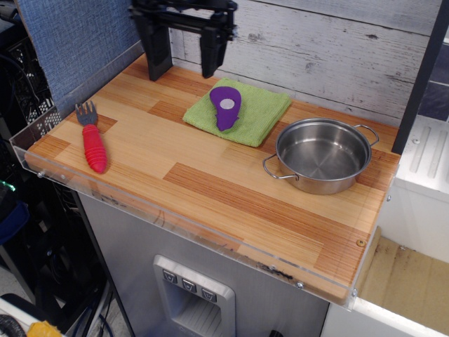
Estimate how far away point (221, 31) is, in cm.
35.6
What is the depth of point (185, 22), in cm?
36.5
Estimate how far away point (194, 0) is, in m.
0.351
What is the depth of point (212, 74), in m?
0.381
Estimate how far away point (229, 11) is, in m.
0.340
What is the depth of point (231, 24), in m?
0.352
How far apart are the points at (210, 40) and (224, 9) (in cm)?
2.8
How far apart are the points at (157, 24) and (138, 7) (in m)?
0.021
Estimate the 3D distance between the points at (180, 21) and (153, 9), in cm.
3.3
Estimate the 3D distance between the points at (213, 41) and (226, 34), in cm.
1.3
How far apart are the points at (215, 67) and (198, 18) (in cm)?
4.3
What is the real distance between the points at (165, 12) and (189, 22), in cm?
2.9
